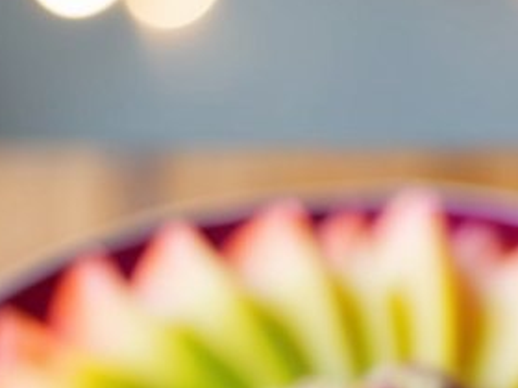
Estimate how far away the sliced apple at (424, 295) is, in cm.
78.5
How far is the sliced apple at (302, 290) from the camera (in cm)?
78.5
